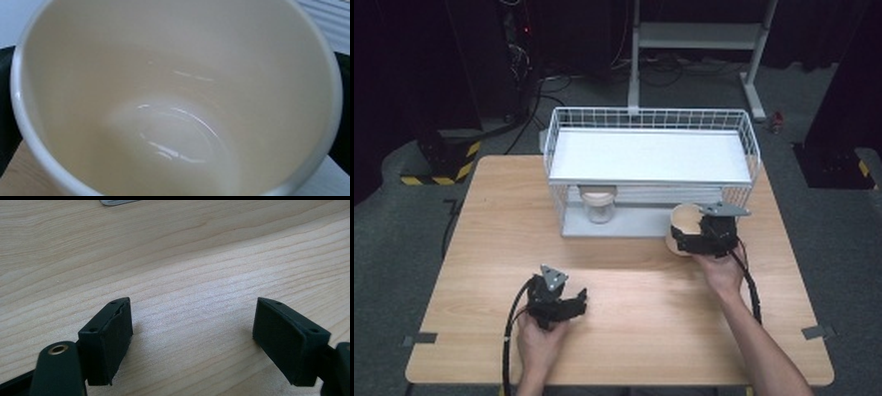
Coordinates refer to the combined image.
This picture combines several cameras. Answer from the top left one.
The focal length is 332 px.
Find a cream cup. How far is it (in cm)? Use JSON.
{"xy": [175, 99], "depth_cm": 14.9}
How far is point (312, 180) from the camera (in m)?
0.153
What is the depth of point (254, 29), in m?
0.105
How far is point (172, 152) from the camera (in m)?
0.133
